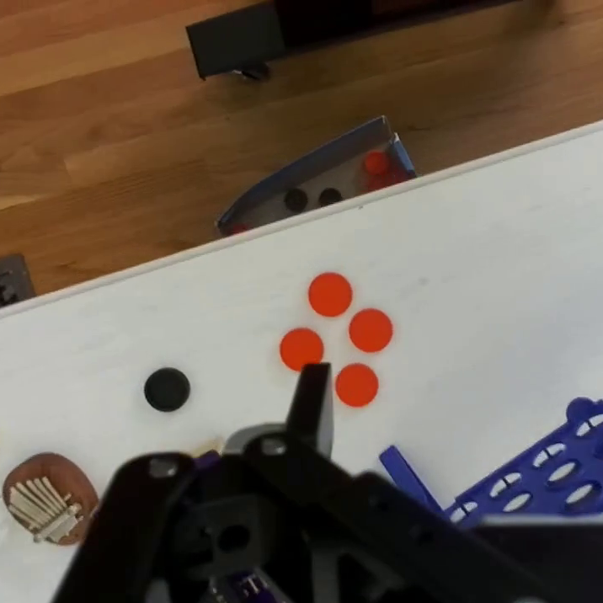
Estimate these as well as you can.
(1) Tell me how wide the black disc is.
Solution: 3.5 cm.
(2) At what distance from the camera does the brown thumb piano appear?
Solution: 44.7 cm.
(3) Estimate depth: the open box.
Solution: 83.4 cm.
